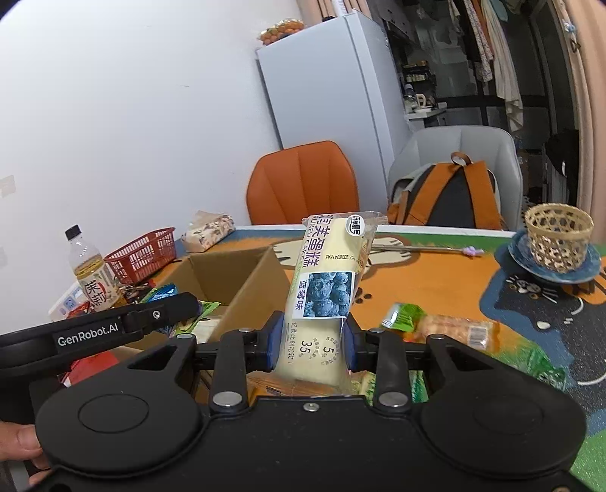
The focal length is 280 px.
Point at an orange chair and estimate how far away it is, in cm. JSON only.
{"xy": [303, 186], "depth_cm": 120.4}
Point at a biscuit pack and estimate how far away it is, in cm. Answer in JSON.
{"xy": [453, 327], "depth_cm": 26.4}
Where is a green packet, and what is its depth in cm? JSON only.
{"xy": [403, 316], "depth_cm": 30.0}
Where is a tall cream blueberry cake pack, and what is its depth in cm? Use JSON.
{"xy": [328, 280], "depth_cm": 14.0}
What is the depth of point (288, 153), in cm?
121.9
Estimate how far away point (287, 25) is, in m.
0.97
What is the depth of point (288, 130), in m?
1.25
